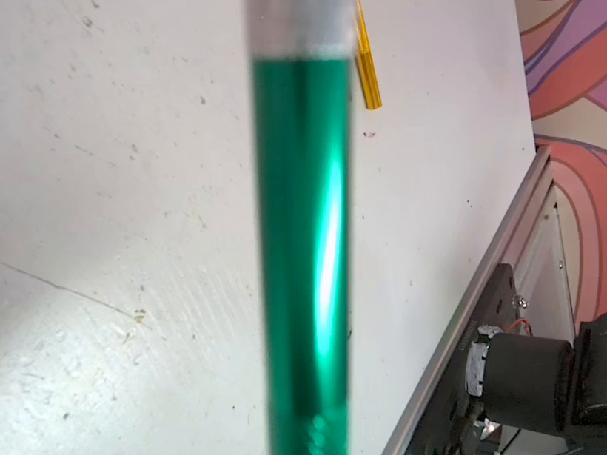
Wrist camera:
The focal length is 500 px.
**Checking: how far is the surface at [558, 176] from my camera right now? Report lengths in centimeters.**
58.3

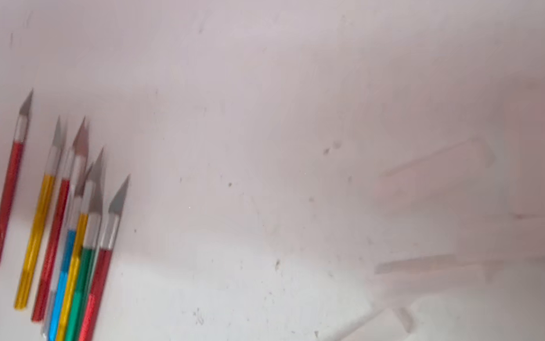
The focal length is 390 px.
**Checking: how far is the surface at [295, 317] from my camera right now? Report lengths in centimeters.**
18.4

